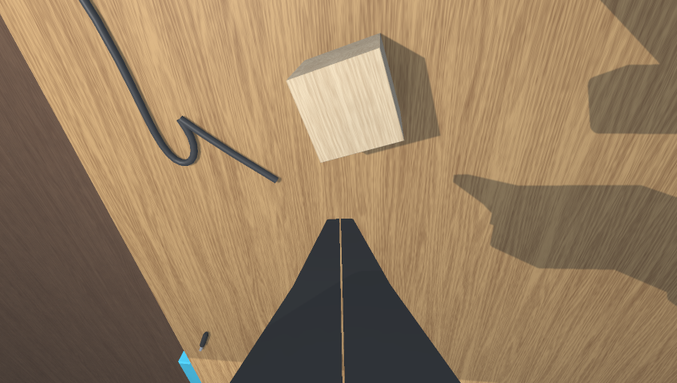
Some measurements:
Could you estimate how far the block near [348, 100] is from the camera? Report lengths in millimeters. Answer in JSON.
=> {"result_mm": 217}
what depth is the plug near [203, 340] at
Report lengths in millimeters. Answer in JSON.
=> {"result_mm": 504}
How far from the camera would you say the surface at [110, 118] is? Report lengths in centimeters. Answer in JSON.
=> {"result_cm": 31.7}
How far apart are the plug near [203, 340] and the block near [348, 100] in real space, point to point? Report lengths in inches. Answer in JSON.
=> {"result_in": 18.1}
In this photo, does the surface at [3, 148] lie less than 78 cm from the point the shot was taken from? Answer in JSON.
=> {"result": false}
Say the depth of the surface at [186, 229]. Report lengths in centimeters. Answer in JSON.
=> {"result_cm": 38.8}
